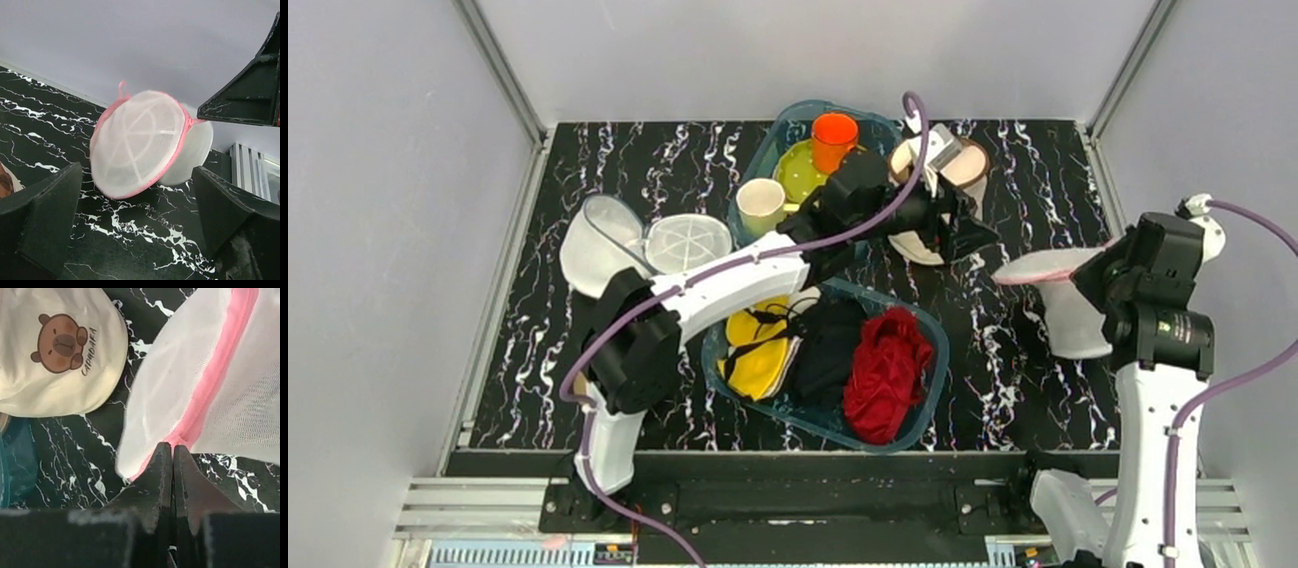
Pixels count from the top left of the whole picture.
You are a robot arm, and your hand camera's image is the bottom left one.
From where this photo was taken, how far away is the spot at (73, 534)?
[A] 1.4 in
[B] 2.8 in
[A] 1.4 in
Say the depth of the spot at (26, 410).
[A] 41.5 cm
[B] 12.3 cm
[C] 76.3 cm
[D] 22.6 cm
[A] 41.5 cm
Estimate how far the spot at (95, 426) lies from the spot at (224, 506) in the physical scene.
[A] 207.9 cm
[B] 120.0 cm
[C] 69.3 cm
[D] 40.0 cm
[D] 40.0 cm
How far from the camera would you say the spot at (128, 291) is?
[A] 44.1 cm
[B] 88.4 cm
[A] 44.1 cm
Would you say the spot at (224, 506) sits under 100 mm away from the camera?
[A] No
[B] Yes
[B] Yes
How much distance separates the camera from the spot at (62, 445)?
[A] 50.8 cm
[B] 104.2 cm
[A] 50.8 cm
